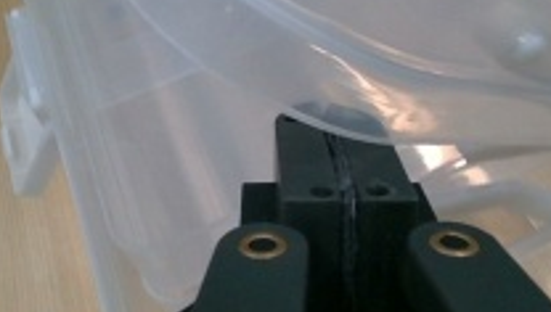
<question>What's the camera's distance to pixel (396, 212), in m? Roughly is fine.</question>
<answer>About 0.08 m.</answer>
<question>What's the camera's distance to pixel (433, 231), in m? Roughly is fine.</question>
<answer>About 0.07 m.</answer>
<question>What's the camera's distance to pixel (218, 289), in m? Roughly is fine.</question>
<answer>About 0.06 m.</answer>
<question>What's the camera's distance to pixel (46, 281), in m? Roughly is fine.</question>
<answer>About 0.28 m.</answer>
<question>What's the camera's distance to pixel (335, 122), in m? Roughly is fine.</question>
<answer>About 0.11 m.</answer>
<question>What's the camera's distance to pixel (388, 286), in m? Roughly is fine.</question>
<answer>About 0.08 m.</answer>
